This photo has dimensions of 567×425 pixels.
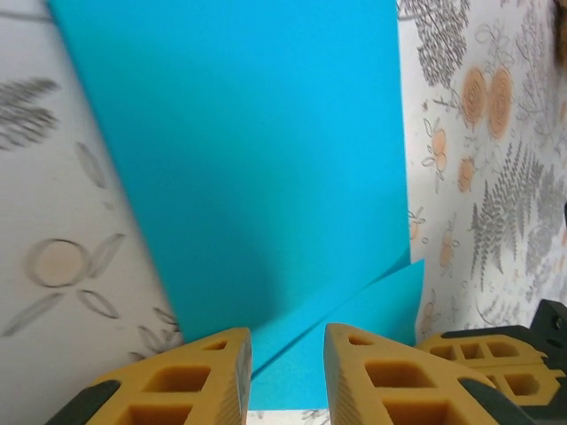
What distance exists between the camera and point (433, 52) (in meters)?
0.14

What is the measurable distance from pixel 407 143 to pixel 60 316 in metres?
0.13

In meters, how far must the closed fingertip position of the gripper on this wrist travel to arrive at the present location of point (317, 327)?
0.03

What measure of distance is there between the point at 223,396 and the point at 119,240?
0.118ft

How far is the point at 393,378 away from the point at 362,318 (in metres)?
0.06

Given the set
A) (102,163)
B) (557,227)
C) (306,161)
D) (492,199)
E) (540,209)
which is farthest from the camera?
(557,227)

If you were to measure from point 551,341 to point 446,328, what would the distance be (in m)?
0.05

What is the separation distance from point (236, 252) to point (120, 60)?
0.162 ft

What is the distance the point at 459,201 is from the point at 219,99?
152 mm

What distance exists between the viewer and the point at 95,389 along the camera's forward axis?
2.43 inches

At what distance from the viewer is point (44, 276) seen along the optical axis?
6.2 centimetres

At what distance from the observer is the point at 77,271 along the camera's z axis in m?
0.07

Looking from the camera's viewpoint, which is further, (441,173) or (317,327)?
(441,173)

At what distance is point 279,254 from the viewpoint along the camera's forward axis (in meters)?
0.10

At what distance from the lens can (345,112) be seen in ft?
0.36

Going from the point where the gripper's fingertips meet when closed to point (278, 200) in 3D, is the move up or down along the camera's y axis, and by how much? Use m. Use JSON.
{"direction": "up", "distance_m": 0.038}

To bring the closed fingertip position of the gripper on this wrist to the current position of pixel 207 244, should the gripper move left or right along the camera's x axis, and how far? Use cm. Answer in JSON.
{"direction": "left", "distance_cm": 1.9}

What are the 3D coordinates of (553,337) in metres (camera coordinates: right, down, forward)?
(0.124, 0.057, 0.157)

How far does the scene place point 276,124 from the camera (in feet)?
0.30

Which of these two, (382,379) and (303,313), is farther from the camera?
(303,313)

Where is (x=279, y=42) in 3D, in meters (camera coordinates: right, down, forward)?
(0.000, -0.043, 0.088)

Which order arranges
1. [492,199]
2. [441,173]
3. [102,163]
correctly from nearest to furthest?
[102,163]
[441,173]
[492,199]

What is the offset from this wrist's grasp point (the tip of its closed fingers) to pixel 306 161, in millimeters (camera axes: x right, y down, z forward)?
(6, -50, 7)

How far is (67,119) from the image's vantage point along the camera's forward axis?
60mm

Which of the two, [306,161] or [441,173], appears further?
[441,173]

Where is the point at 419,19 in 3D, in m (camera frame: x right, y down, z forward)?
(0.053, -0.073, 0.132)

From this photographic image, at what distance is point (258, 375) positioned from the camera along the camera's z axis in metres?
0.10
